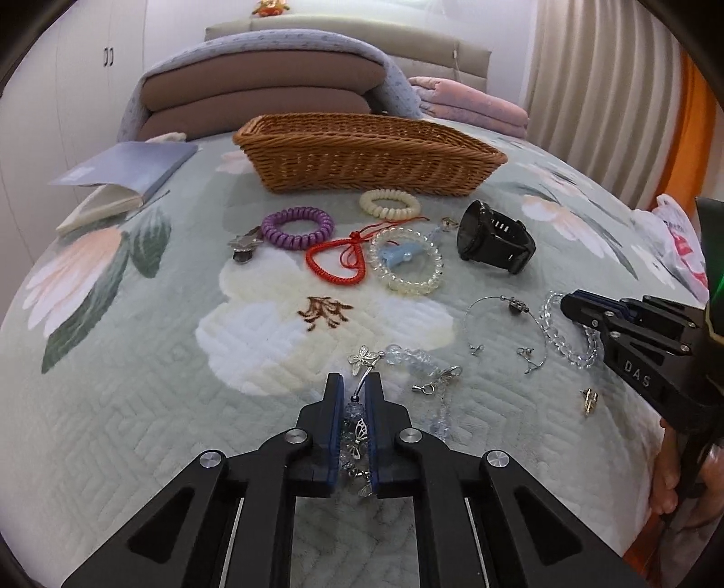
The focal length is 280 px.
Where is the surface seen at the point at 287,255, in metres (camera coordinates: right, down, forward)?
(-0.047, -0.037, 0.184)

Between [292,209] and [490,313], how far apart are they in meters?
0.170

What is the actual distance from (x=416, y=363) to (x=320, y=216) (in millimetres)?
137

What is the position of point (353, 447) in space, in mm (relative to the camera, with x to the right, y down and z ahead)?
(-1, 55, 102)

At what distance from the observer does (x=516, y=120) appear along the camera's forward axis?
1.063m

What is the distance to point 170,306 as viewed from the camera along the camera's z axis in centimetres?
14.5

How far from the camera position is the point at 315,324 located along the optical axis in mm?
146

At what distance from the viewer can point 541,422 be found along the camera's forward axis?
0.112 meters

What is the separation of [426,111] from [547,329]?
4.659 feet

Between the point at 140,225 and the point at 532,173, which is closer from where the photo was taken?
the point at 140,225

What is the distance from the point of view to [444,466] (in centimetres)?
6.4

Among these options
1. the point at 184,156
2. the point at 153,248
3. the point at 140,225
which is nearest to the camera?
the point at 153,248

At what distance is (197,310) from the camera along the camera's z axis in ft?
0.474

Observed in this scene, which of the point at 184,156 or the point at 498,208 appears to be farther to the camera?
the point at 184,156

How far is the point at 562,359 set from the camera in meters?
0.140

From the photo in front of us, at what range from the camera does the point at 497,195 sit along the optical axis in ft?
1.041

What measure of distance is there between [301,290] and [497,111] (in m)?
1.531

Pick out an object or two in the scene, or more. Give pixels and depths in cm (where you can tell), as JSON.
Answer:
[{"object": "green floral bedspread", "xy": [136, 407], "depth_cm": 9.9}, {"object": "butterfly charm bracelet", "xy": [407, 360]}]
